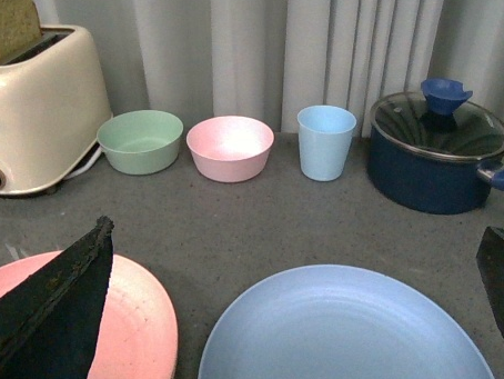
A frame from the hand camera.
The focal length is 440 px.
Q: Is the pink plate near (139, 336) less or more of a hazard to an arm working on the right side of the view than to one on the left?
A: less
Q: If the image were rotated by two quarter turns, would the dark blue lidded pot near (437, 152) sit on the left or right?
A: left
